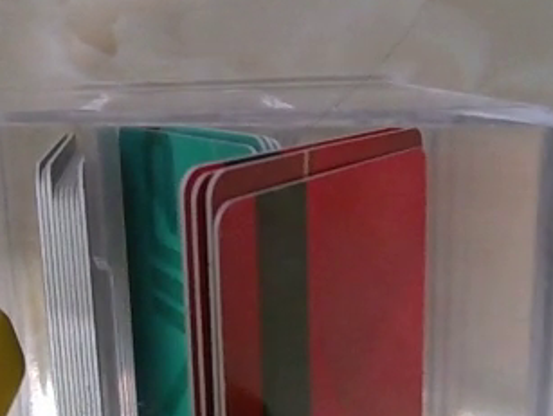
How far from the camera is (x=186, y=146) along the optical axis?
115 millimetres

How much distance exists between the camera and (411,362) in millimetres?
124

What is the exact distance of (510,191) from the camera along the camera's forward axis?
148 mm

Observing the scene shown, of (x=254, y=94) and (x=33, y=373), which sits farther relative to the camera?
(x=33, y=373)

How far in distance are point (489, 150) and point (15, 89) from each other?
0.357ft

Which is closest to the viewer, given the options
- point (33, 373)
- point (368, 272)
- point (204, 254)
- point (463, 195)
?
point (204, 254)

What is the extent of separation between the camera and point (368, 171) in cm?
10.7

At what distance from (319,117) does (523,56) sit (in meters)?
0.04

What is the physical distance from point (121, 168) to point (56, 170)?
1.6 centimetres

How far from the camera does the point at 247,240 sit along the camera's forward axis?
91mm

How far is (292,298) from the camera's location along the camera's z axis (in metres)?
0.10

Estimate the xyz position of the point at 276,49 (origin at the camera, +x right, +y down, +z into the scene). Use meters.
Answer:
(0.000, -0.034, 0.151)

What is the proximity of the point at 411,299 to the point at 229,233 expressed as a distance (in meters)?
0.05

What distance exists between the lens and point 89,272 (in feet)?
0.37

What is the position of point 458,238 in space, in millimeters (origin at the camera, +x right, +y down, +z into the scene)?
(38, 6, 152)

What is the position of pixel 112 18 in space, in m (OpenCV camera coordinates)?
(-0.037, -0.043, 0.157)

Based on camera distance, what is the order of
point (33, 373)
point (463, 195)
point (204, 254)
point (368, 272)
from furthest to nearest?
point (33, 373)
point (463, 195)
point (368, 272)
point (204, 254)

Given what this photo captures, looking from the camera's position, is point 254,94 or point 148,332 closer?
point 148,332

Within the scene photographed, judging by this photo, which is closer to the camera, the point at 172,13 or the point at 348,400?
the point at 348,400

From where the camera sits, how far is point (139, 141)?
4.79 inches

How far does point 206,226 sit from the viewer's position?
0.285 feet
